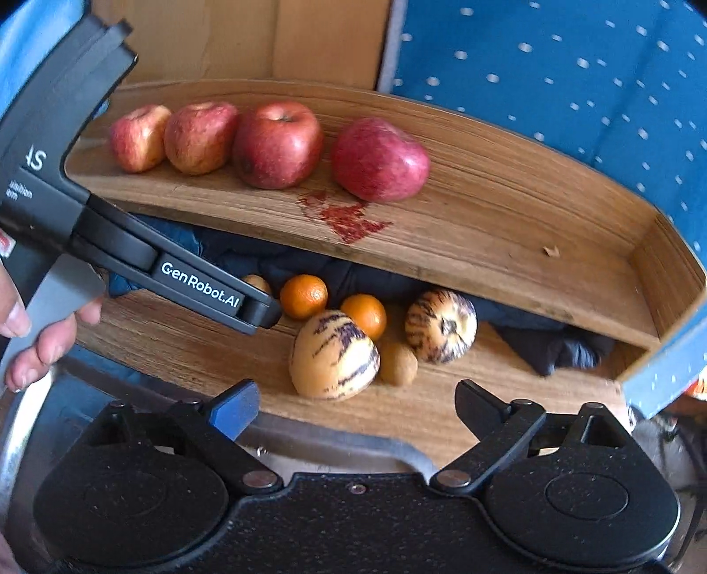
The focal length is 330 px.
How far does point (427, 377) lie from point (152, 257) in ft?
0.612

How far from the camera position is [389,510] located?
0.162 feet

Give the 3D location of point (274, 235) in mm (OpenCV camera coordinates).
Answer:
(-54, -45, 207)

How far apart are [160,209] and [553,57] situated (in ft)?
1.034

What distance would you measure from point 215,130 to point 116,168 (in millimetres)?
131

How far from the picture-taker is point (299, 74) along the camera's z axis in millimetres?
224

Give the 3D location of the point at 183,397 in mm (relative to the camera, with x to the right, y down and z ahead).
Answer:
(-104, 55, 173)

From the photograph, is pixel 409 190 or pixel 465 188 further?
pixel 465 188

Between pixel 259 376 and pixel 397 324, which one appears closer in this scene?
pixel 259 376

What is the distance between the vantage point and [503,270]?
20.8 centimetres

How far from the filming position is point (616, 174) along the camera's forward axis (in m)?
0.217

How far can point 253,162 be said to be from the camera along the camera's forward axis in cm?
19.9

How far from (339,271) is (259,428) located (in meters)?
0.120

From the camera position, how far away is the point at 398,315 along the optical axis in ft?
0.797

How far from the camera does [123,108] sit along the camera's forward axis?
0.798 feet

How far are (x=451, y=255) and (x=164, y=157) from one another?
252 millimetres

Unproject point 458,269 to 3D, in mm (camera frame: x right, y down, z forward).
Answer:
(63, -22, 201)

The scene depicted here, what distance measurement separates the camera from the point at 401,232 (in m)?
0.216

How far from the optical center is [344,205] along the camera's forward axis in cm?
22.6

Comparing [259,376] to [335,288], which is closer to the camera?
[259,376]

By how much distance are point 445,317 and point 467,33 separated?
0.208 metres

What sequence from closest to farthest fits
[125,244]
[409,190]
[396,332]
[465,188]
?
1. [125,244]
2. [409,190]
3. [396,332]
4. [465,188]

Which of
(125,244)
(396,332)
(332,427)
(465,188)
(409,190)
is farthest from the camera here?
(465,188)
